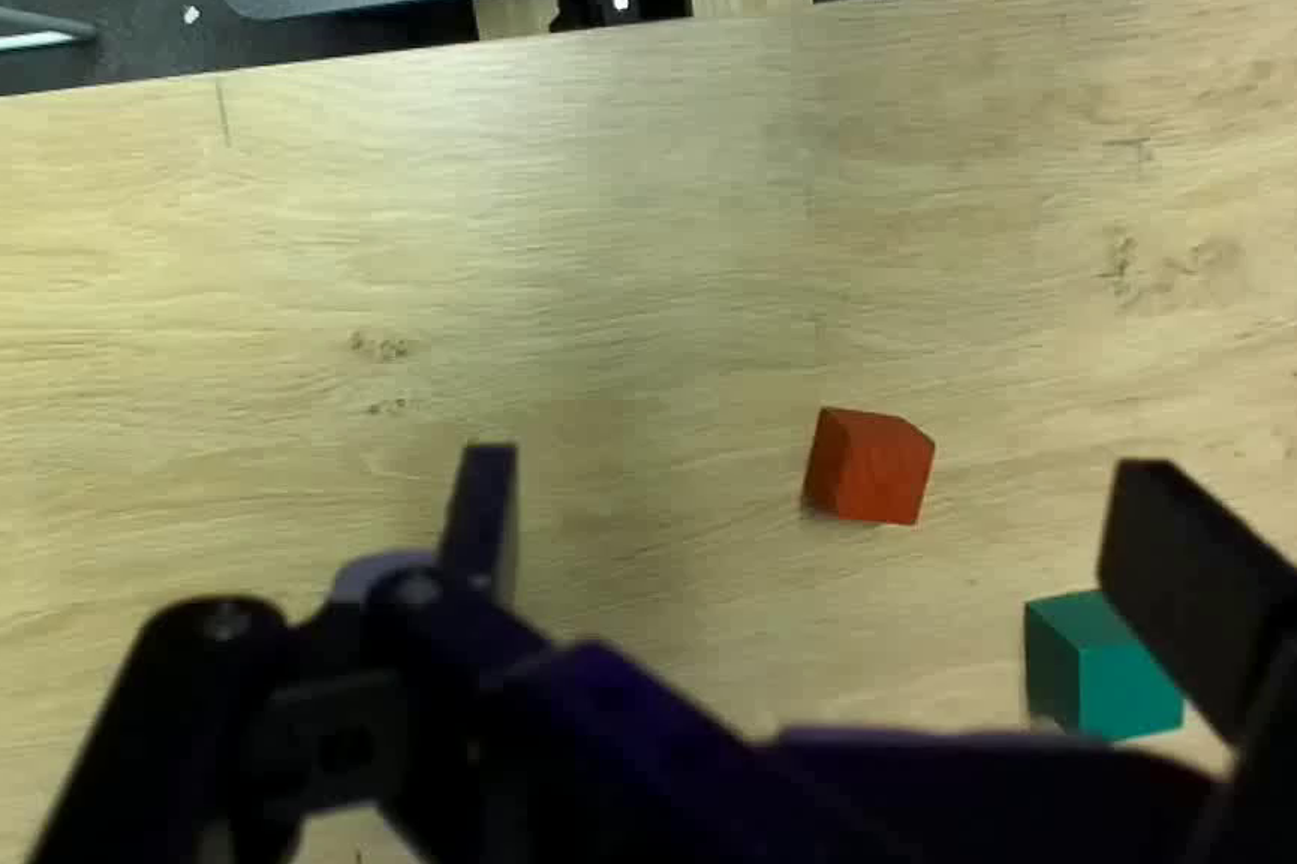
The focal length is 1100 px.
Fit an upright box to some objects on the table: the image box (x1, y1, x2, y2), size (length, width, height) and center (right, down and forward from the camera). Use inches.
1. red cube: [804, 407, 935, 526]; [1.8, 1.8, 1.1]; [3.8, 0.6, 19.6] in

